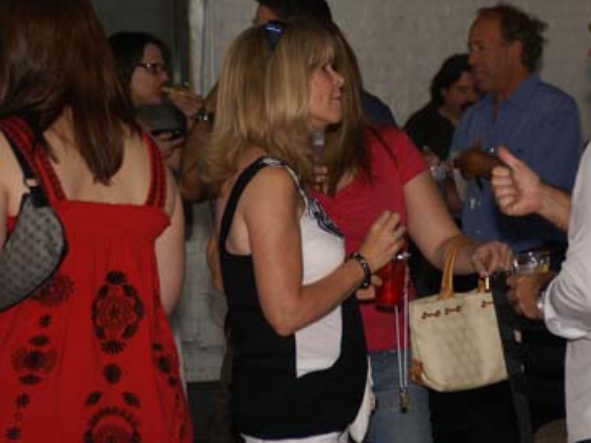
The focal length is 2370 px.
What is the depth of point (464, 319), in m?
5.25
